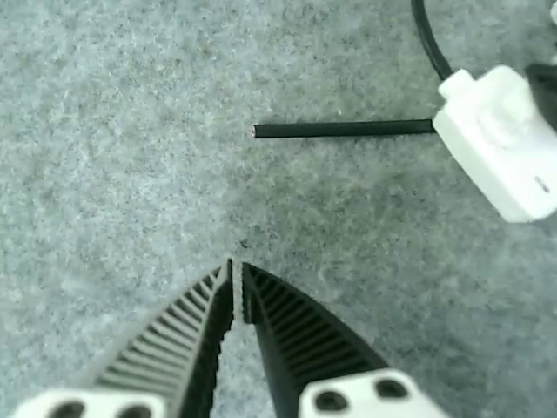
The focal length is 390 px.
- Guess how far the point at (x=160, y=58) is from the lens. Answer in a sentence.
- In this image, the depth of the point at (x=160, y=58) is roughly 16.5 centimetres.
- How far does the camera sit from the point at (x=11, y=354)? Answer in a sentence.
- The camera is separated from the point at (x=11, y=354) by 16.1 centimetres.
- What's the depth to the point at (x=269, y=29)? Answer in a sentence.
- The depth of the point at (x=269, y=29) is 16.2 centimetres.
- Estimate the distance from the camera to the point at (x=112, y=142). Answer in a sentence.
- The distance between the lens and the point at (x=112, y=142) is 16.4 centimetres.
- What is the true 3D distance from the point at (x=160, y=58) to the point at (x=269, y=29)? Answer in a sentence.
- Taking depth into account, the point at (x=160, y=58) and the point at (x=269, y=29) are 4.7 centimetres apart.
